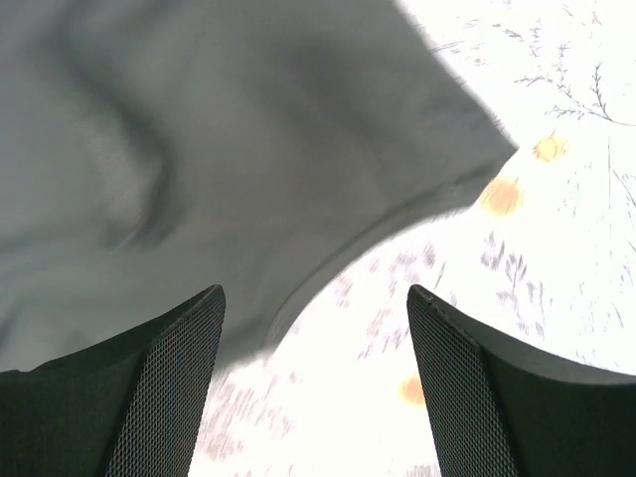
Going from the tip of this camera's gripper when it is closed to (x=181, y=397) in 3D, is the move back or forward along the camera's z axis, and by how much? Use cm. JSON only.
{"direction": "back", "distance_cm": 4.6}

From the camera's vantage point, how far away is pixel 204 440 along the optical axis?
32.9cm

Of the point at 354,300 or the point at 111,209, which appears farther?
the point at 354,300

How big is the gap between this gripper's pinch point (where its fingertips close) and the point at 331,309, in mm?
134

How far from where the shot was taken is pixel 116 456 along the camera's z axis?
0.235 ft

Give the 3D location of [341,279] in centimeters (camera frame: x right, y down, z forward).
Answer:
(1.6, 2.5, 27.0)

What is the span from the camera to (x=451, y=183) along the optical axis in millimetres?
235

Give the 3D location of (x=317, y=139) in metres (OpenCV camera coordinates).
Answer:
(0.000, -0.061, 0.229)

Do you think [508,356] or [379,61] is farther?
[379,61]

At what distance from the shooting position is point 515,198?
25.1cm

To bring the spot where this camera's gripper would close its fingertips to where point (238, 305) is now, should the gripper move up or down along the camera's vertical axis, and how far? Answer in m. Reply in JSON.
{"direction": "down", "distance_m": 0.025}

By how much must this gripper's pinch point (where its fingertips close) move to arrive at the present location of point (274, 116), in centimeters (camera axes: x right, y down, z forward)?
(-2.4, -9.1, 7.4)

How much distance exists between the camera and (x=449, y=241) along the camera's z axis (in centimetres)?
26.2

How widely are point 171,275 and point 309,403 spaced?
0.152m

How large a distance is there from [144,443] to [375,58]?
0.672ft

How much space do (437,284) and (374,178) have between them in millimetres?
93

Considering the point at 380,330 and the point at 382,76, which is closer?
the point at 382,76

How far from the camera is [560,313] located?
291 mm

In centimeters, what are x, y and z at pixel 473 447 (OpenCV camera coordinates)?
(3.4, 4.5, 8.5)

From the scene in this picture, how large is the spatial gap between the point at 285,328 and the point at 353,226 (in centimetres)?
9.2

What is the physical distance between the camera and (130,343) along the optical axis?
0.088 metres

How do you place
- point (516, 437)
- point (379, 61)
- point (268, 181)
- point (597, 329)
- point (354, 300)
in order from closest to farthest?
1. point (516, 437)
2. point (379, 61)
3. point (268, 181)
4. point (354, 300)
5. point (597, 329)

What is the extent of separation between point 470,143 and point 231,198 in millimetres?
148

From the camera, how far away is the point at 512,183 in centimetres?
24.7

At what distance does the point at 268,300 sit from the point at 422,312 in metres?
0.164

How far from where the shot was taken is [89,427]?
0.063 meters

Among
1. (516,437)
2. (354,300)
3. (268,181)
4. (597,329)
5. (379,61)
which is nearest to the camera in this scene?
(516,437)
